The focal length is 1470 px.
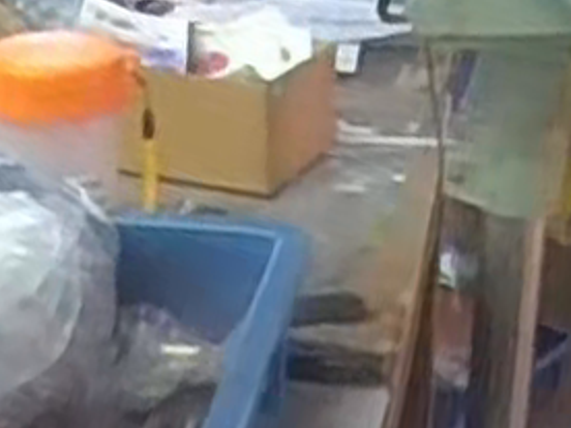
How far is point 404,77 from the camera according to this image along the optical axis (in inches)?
44.52

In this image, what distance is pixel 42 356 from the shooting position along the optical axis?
18.24 inches

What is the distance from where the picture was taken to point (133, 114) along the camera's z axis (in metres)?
0.72

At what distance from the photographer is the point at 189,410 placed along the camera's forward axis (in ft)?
1.88

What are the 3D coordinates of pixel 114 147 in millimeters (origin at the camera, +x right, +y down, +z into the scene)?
(-86, -33, 734)

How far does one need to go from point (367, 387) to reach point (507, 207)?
0.20 m

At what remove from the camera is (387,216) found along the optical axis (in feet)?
2.81

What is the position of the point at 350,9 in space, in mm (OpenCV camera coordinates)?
(58, -184, 1315)

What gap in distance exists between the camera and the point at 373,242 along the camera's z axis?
820 mm

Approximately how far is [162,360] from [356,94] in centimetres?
53.5

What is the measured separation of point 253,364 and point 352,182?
0.31 metres

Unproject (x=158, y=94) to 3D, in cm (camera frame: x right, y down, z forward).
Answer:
(-7.6, -7.2, 87.2)

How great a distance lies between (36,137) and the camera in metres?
0.72

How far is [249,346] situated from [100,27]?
40.0 centimetres

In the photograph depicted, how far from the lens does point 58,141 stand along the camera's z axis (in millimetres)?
725

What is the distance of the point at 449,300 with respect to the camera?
182.7cm
